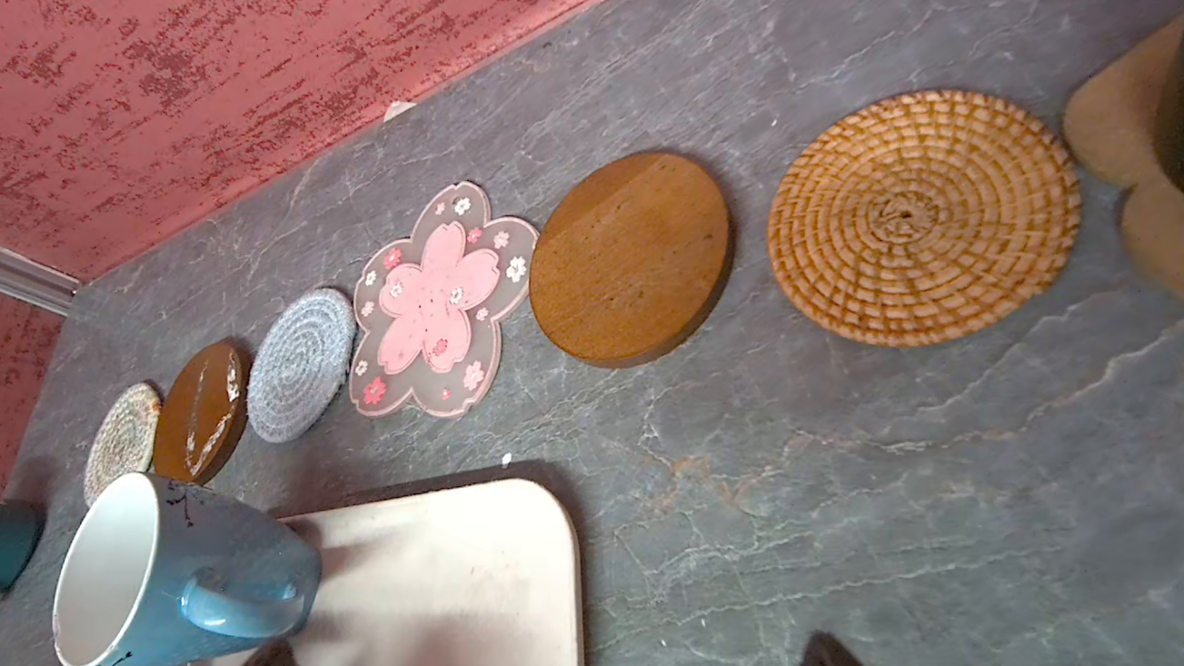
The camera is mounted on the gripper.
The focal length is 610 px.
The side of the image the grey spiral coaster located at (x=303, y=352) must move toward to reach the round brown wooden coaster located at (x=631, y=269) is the right.
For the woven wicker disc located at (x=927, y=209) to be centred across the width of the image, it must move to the left.
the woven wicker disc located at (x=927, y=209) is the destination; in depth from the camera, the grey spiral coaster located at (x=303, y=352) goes closer
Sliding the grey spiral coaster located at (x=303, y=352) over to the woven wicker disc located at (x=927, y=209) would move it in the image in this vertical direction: up.
